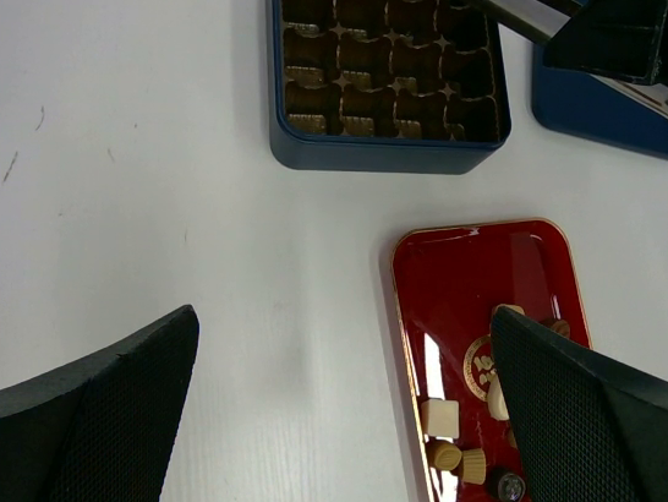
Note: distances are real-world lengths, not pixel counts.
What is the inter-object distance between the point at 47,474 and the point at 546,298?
403 millimetres

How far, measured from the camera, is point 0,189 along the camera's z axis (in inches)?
13.29

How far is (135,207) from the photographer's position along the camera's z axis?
354 millimetres

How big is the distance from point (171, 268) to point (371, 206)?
0.161m

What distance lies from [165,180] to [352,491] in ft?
0.874

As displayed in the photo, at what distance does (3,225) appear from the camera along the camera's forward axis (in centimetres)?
33.3

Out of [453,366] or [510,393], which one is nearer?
[510,393]

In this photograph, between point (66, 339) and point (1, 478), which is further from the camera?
point (66, 339)

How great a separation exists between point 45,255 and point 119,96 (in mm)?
129

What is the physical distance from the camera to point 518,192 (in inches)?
16.84

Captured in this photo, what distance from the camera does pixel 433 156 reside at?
37.3 centimetres

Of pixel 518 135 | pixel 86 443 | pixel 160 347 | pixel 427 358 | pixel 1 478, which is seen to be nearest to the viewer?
pixel 1 478

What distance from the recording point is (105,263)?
341mm

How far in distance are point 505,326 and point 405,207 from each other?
27.2cm

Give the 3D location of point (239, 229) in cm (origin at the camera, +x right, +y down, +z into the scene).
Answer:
(-7.1, -1.6, 36.7)

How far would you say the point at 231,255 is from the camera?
1.185ft

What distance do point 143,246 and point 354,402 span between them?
19.1 centimetres

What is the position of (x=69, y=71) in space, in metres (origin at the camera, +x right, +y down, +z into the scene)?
(-0.196, -0.133, 0.365)

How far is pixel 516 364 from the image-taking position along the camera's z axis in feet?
0.411

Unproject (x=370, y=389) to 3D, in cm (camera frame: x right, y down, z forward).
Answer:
(2.8, 10.5, 36.1)

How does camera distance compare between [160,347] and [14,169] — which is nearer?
[160,347]

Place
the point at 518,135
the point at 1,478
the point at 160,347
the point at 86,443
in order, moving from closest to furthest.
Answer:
the point at 1,478, the point at 86,443, the point at 160,347, the point at 518,135

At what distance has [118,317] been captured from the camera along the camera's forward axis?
1.100 feet
